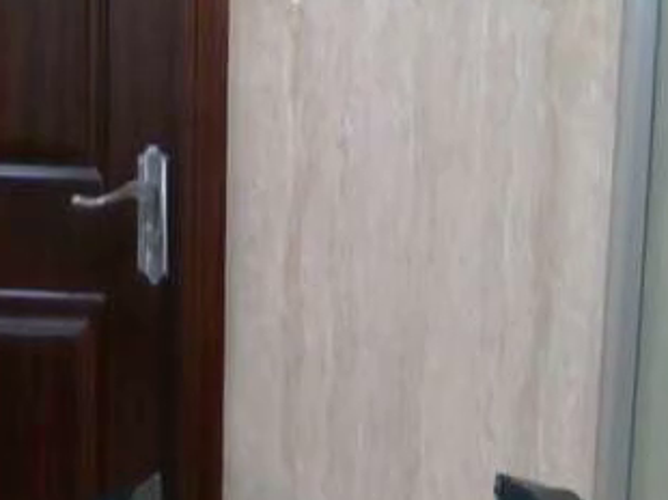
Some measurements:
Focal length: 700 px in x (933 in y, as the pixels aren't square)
The depth of the surface at (x=171, y=167) is 39.1 inches.
The distance between the lens and the surface at (x=253, y=70) is 35.5 inches.
Relative to the camera, the surface at (x=11, y=485) sits at a depth of 40.1 inches.
From the look of it, the surface at (x=201, y=240) is 35.2 inches from the camera.
The surface at (x=22, y=115) sits 38.7 inches from the camera.
